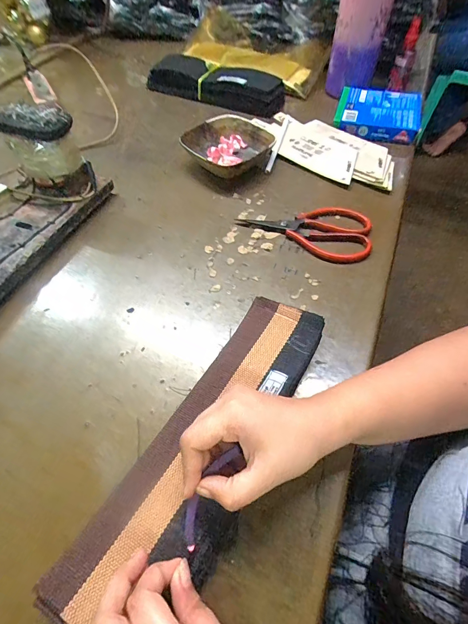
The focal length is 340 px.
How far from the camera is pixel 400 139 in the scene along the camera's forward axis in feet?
1.921

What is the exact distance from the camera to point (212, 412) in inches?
9.25

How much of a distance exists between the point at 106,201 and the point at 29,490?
38.9 centimetres

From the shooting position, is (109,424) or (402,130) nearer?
(109,424)

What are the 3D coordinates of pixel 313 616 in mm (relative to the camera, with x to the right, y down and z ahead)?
(56, 216, 240)

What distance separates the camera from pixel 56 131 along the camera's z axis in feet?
1.323

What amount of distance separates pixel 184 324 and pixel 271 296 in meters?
0.108

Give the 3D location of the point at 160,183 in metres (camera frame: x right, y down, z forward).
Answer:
(-0.116, -0.200, 0.530)

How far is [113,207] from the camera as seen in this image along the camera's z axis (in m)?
0.507

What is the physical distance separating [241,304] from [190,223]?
15.7 centimetres

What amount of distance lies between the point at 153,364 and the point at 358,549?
0.819ft

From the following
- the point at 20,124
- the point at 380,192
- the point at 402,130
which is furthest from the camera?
the point at 402,130

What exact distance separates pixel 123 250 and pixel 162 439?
0.859 ft

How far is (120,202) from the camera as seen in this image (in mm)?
512

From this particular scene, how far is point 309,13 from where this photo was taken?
692mm

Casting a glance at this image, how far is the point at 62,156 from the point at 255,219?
26.4cm

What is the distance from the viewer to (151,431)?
0.311m

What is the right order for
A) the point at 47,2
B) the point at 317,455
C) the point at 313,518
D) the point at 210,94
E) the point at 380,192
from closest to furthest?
the point at 317,455, the point at 313,518, the point at 380,192, the point at 210,94, the point at 47,2

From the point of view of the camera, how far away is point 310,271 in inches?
16.64

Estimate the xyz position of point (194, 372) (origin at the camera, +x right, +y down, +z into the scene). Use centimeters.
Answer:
(-4.0, 6.1, 34.4)

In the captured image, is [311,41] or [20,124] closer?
[20,124]

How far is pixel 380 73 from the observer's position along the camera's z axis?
27.52 inches

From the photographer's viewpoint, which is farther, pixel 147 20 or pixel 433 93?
pixel 433 93
